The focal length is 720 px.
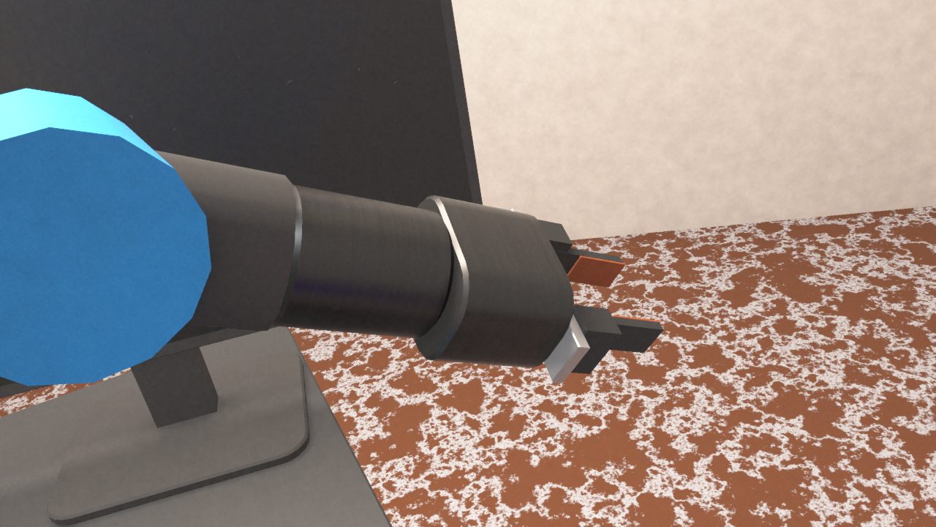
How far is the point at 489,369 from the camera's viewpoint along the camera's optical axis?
2.099 meters

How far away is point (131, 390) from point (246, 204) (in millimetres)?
606

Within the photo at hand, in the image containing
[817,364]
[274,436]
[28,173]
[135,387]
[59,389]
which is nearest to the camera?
[28,173]

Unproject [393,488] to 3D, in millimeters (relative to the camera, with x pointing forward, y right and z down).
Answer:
(1733, -177, 538)

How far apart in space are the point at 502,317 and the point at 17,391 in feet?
1.729

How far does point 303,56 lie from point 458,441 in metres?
1.427

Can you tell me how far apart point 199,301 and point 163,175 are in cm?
4.7

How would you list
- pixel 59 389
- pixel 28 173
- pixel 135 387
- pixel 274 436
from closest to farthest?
1. pixel 28 173
2. pixel 274 436
3. pixel 135 387
4. pixel 59 389

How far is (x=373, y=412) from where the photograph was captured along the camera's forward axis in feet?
6.573

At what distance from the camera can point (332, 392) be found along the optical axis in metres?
2.114

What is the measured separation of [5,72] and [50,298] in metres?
0.404

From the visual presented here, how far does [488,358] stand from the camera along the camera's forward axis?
294 mm

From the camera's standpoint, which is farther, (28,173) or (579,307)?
(579,307)

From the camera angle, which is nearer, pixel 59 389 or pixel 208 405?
pixel 208 405

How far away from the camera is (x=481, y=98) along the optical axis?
2.524 meters

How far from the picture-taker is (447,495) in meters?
1.688

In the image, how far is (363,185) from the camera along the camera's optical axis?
61.6cm

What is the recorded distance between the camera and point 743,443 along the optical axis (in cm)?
169.2

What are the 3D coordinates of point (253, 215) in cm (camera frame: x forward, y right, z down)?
(24.0, -7.1, -1.6)

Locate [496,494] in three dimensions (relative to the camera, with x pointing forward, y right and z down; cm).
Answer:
(166.7, 6.6, 53.1)

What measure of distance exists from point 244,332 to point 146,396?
111 mm

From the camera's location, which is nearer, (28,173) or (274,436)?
(28,173)

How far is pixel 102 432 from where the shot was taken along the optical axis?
0.681 meters
